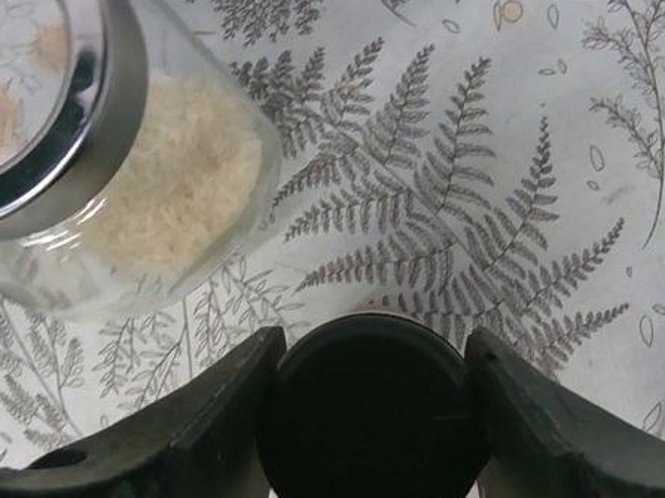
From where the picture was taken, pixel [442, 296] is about 0.21 m away.
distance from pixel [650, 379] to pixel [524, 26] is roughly 0.13 m
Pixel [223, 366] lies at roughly 0.12 m from the camera.
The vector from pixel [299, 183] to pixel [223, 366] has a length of 0.12 m.
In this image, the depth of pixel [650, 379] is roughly 0.20 m.
